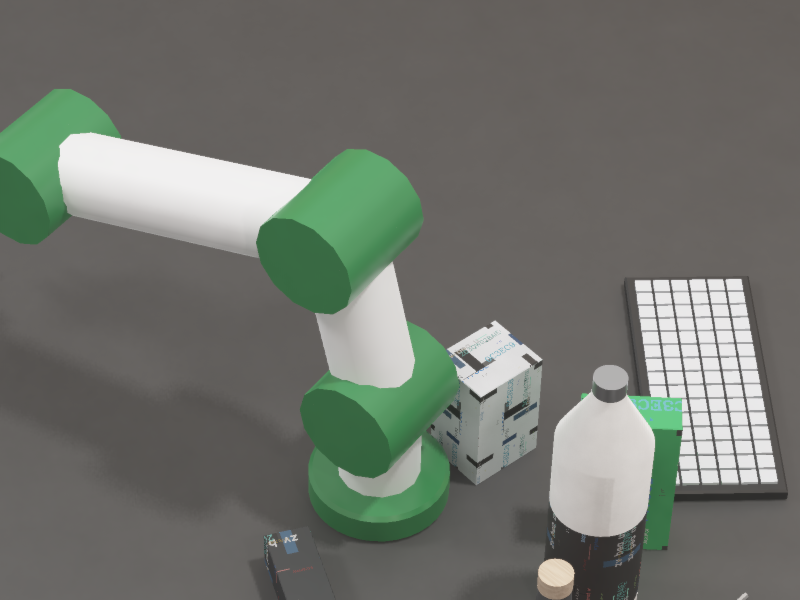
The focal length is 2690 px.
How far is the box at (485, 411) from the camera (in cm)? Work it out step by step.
Actual span ≈ 15.7 cm
Opposite edges: (480, 482), (492, 322)
Span in pixels = √((492 − 480)² + (482 − 322)²) = 160 px
Distance from the camera = focal length × actual span ÷ span in pixels = 2690 × 15.7 ÷ 160 = 264.0 cm
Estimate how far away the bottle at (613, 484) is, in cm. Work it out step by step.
Actual span ≈ 8.5 cm
Opposite edges: (551, 479), (649, 487)
Span in pixels = √((649 − 551)² + (487 − 479)²) = 98 px
Distance from the camera = focal length × actual span ÷ span in pixels = 2690 × 8.5 ÷ 98 = 233.3 cm
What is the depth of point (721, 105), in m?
3.021
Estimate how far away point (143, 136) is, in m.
2.968
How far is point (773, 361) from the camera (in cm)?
273.4
